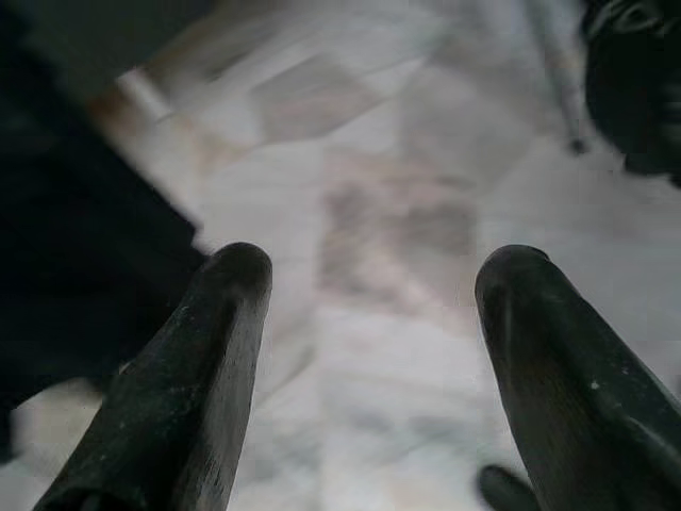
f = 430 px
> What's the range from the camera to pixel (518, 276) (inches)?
3.3
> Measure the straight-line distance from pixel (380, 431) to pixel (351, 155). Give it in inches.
20.5
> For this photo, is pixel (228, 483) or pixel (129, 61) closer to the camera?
pixel (228, 483)
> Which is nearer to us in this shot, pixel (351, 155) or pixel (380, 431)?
pixel (380, 431)
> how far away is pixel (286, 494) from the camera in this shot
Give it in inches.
25.4
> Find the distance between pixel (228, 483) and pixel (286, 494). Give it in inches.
26.1
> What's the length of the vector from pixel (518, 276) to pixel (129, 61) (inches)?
37.7
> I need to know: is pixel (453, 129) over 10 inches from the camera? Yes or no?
yes
